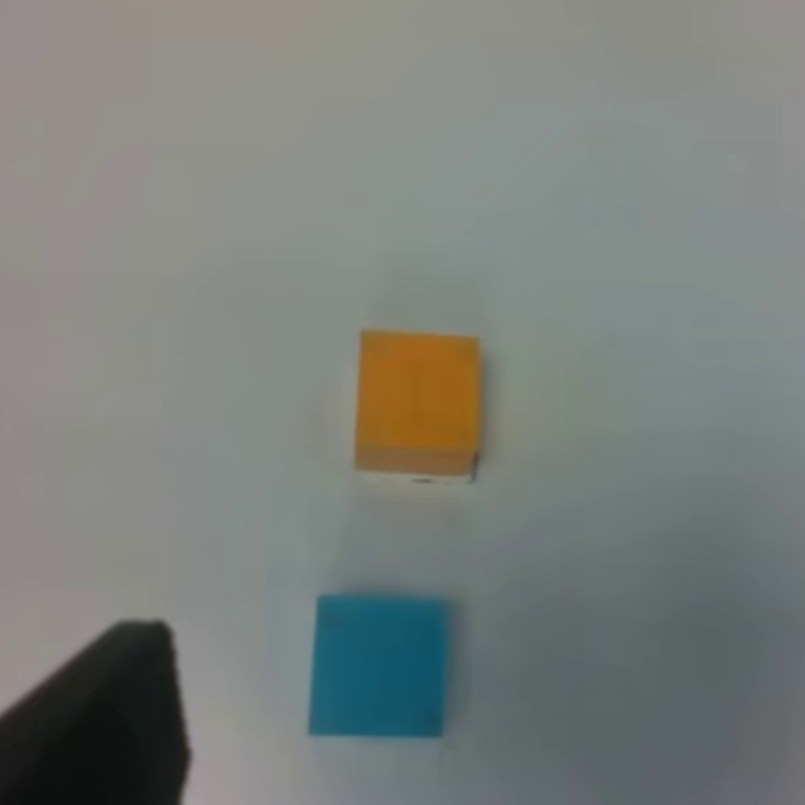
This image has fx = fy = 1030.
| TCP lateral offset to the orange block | left 0.6 inches |
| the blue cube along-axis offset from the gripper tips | 6.4 inches |
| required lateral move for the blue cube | left |
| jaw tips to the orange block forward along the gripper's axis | 8.5 inches |
